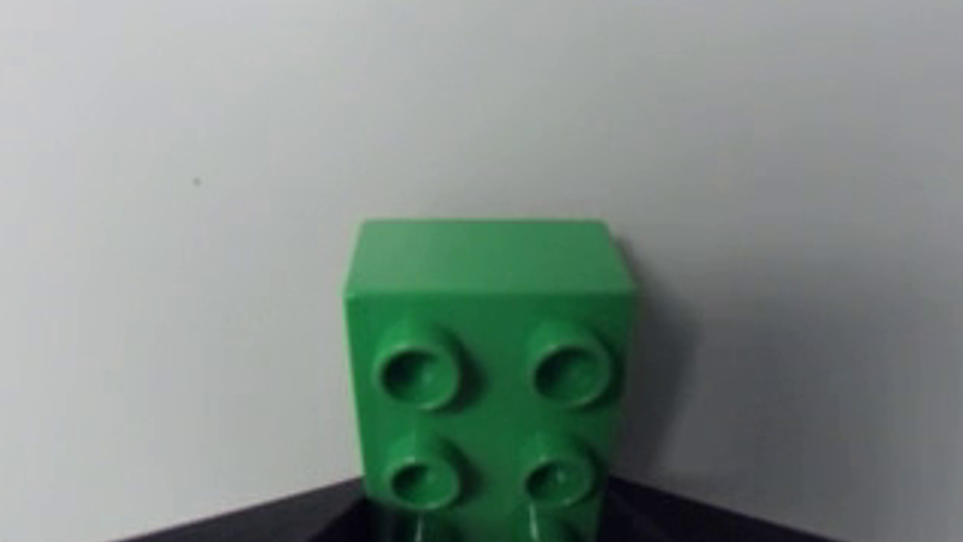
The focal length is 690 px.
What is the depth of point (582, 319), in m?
0.076
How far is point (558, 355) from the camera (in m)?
0.078
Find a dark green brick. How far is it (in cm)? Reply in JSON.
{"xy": [489, 343], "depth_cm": 7.7}
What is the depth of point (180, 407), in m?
0.118
